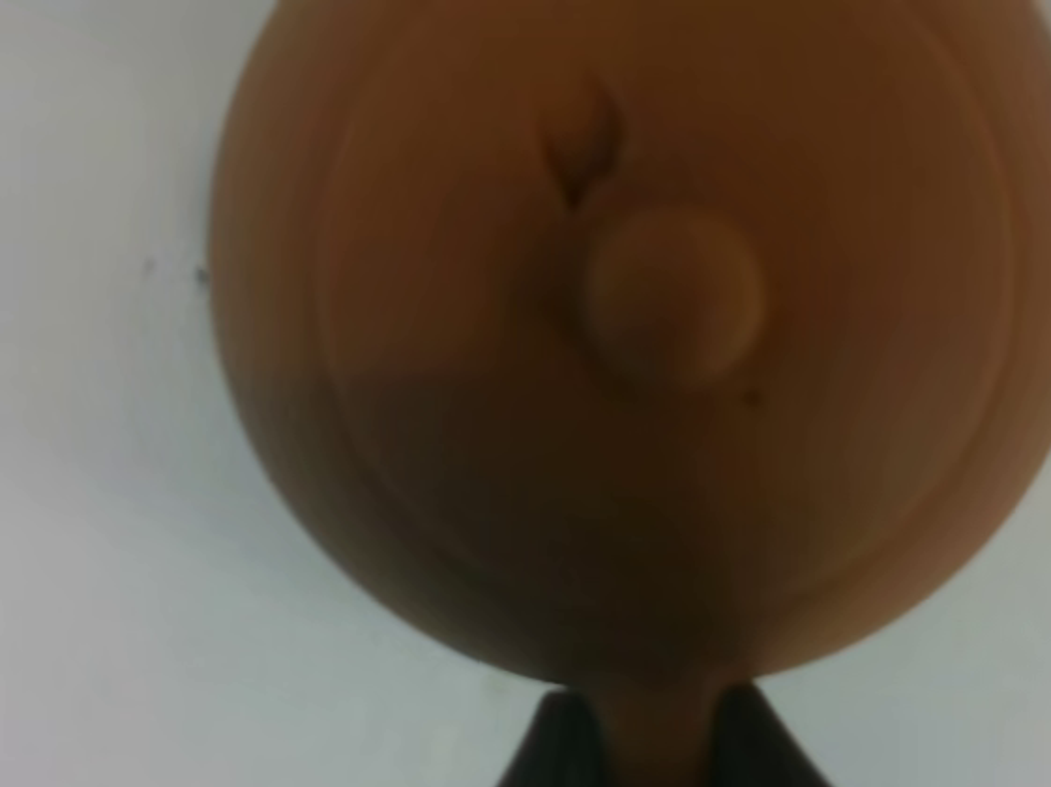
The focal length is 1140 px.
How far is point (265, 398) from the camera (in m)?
0.160
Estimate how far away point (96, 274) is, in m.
0.163
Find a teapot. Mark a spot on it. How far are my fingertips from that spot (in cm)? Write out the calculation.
Where the fingertips would meet: at (627, 735), depth ≈ 12.0 cm
Teapot: at (637, 338), depth ≈ 14.9 cm
Ahead = object depth - fingertip depth = 14.9 - 12.0 = 2.9 cm
Right of the fingertips ≈ 0.2 cm
Down from the fingertips ≈ -4.5 cm
Total distance = √(ahead² + right² + down²) = √(2.9² + 0.2² + (-4.5)²) = 5.4 cm
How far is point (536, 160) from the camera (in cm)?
14.5
